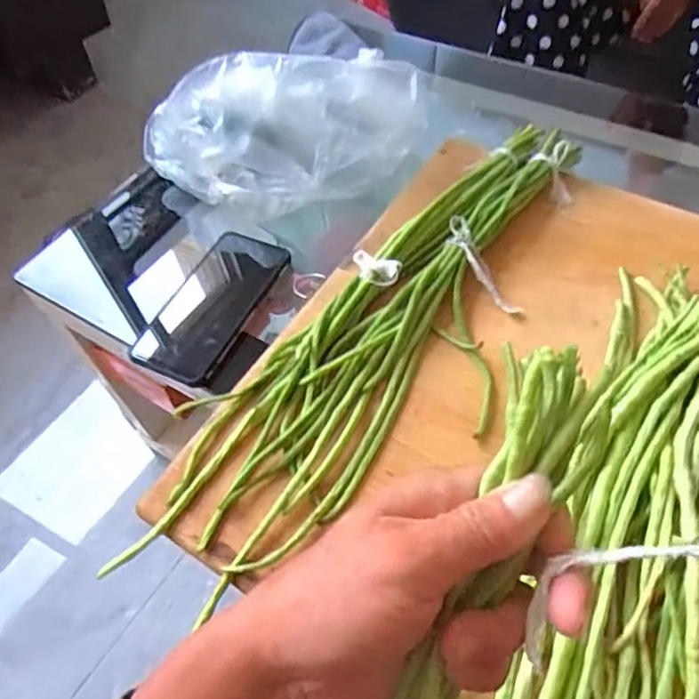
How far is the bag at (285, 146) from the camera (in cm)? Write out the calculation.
Opposite edges: (143, 130), (423, 133)
Real size: about 28.7 cm
Size in pixels = sqrt((423 - 143)^2 + (133 - 130)^2) = 280 px
Focal length: about 580 px
Depth = focal length * real size / size in pixels = 580 * 28.7 / 280 = 59.5 cm
